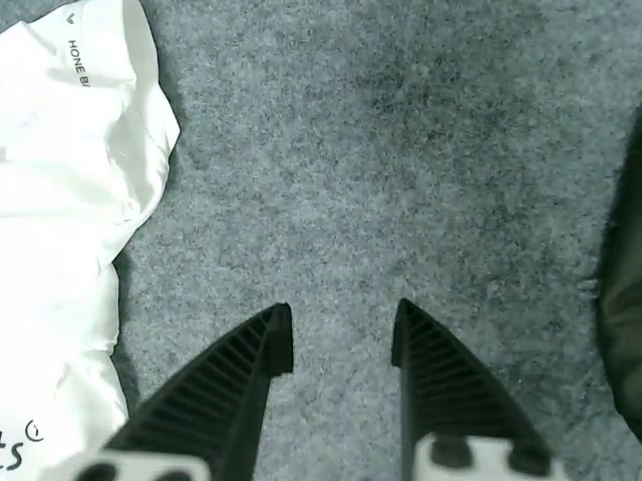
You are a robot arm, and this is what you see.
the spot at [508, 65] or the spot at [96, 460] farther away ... spot at [508, 65]
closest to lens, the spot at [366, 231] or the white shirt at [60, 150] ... white shirt at [60, 150]
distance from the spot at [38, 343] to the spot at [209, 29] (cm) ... 17
